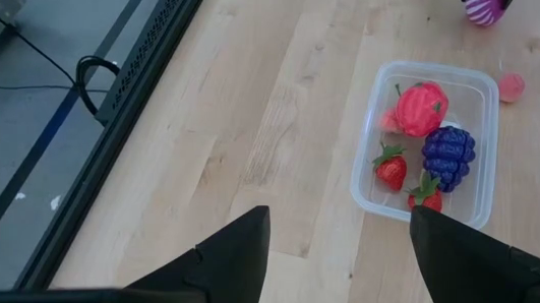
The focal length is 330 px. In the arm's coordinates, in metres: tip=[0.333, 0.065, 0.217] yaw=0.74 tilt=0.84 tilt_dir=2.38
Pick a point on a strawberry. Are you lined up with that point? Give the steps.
Strawberry: pixel (422, 108)
Spot straight below the gripper: (344, 298)
Error right in the image: about 0.084 m
Error up in the image: about 0.167 m
Image right, in the arm's axes = (cos(yaw), sin(yaw)) = (cos(0.74), sin(0.74)) = (0.738, 0.674)
Image up, in the arm's axes = (-sin(yaw), cos(yaw)) = (-0.674, 0.738)
Move = error right * image right + error up * image up = 0.084 * (0.738, 0.674) + 0.167 * (-0.674, 0.738) = (-0.051, 0.180) m
Goal = tip + move = (0.333, 0.065) + (-0.051, 0.180) = (0.282, 0.245) m
Length of the move = sqrt((-0.051)^2 + 0.180^2) = 0.187 m
Lined up (within 0.02 m)? 0.187 >= 0.02, so no
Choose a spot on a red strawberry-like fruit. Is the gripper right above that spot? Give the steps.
Red strawberry-like fruit: pixel (390, 166)
Spot straight below the gripper: (344, 298)
Error right in the image: about 0.051 m
Error up in the image: about 0.119 m
Image right, in the arm's axes = (cos(yaw), sin(yaw)) = (cos(0.74), sin(0.74)) = (0.738, 0.674)
Image up, in the arm's axes = (-sin(yaw), cos(yaw)) = (-0.674, 0.738)
Move = error right * image right + error up * image up = 0.051 * (0.738, 0.674) + 0.119 * (-0.674, 0.738) = (-0.043, 0.122) m
Goal = tip + move = (0.333, 0.065) + (-0.043, 0.122) = (0.290, 0.187) m
Length of the move = sqrt((-0.043)^2 + 0.122^2) = 0.129 m
Lined up (within 0.02 m)? 0.129 >= 0.02, so no
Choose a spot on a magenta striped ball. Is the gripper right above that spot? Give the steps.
Magenta striped ball: pixel (485, 11)
Spot straight below the gripper: (344, 298)
Error right in the image: about 0.188 m
Error up in the image: about 0.319 m
Image right, in the arm's axes = (cos(yaw), sin(yaw)) = (cos(0.74), sin(0.74)) = (0.738, 0.674)
Image up, in the arm's axes = (-sin(yaw), cos(yaw)) = (-0.674, 0.738)
Move = error right * image right + error up * image up = 0.188 * (0.738, 0.674) + 0.319 * (-0.674, 0.738) = (-0.076, 0.362) m
Goal = tip + move = (0.333, 0.065) + (-0.076, 0.362) = (0.257, 0.427) m
Length of the move = sqrt((-0.076)^2 + 0.362^2) = 0.370 m
Lined up (within 0.02 m)? 0.370 >= 0.02, so no
